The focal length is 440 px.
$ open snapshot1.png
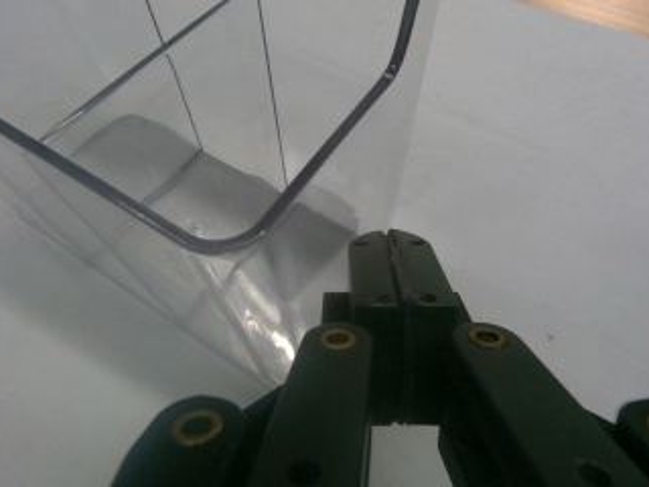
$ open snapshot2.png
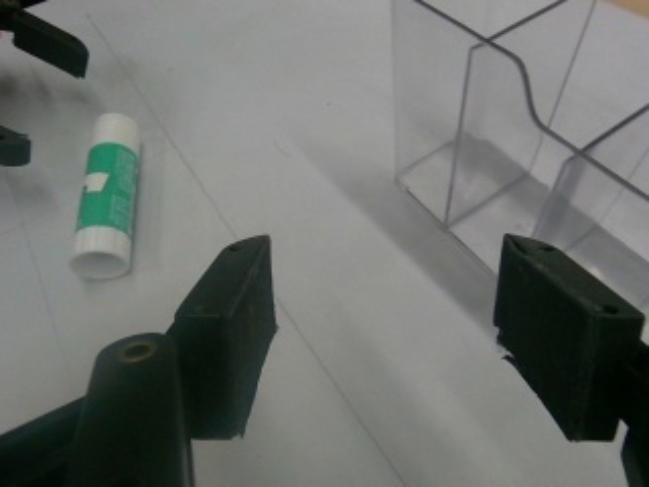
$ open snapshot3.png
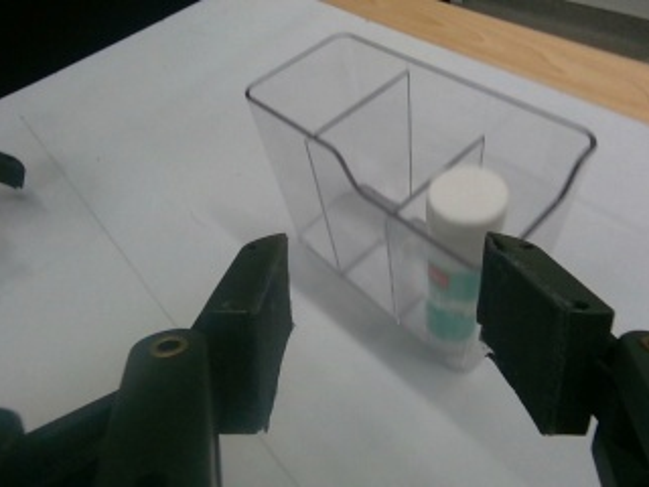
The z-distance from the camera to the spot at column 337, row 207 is 7.4 inches.
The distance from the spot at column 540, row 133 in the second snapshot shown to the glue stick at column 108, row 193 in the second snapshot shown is 7.6 inches.
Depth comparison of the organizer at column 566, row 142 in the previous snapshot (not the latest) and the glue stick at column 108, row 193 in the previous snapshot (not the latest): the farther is the glue stick.
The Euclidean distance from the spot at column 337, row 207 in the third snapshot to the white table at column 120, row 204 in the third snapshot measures 7.7 inches.
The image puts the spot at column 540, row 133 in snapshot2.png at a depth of 4.9 inches.
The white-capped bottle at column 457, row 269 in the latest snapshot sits 5.6 inches from the camera.
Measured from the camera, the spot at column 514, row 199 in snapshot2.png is 6.0 inches away.
